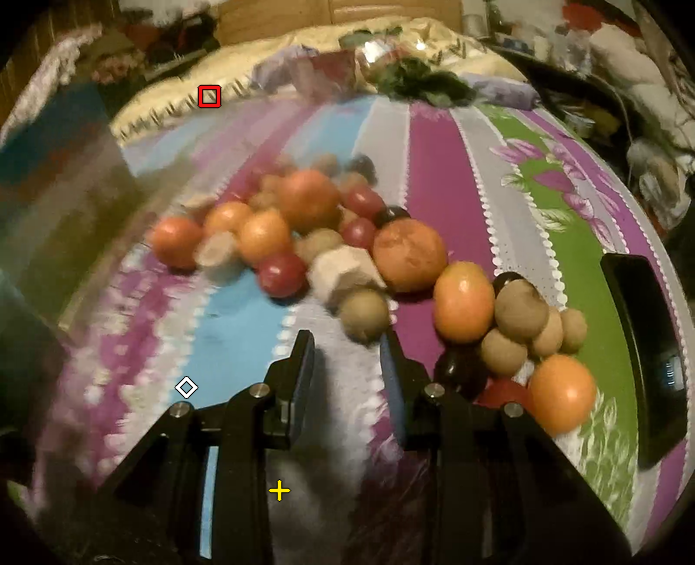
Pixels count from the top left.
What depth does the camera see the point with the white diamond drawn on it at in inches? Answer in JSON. {"answer_in": 4.9}
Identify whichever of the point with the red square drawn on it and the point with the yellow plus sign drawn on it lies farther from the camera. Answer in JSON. {"answer": "point with the red square drawn on it"}
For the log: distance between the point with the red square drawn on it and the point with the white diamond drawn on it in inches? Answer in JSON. {"answer_in": 25.5}
